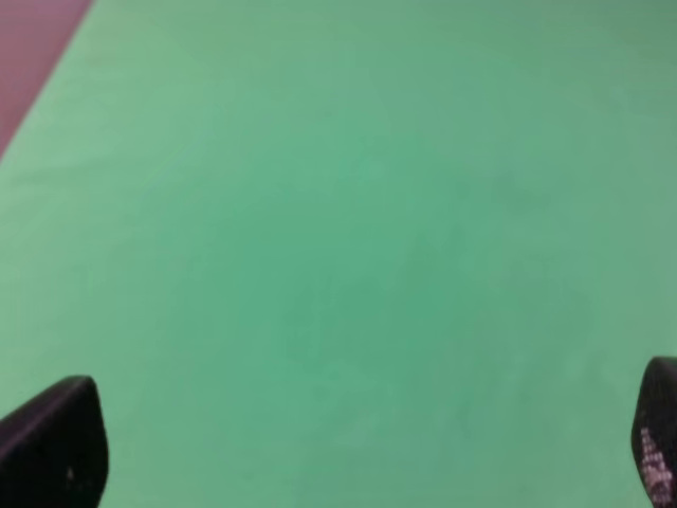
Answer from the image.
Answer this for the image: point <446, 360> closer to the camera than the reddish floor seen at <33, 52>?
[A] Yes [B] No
A
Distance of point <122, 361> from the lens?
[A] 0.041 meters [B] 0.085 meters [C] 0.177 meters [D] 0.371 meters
D
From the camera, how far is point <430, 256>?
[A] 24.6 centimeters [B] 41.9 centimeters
B
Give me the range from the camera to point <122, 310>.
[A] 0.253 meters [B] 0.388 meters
B
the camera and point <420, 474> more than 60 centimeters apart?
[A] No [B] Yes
A
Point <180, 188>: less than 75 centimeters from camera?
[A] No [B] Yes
B
